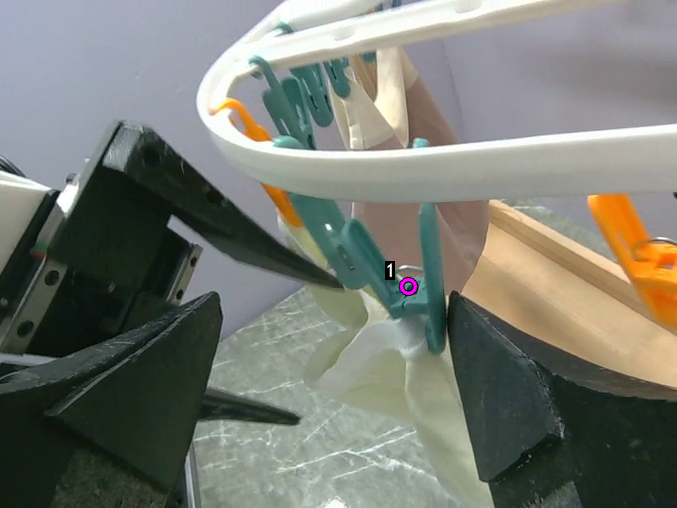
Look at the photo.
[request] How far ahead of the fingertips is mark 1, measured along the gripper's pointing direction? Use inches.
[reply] 0.3
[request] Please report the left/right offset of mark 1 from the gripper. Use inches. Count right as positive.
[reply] +1.1
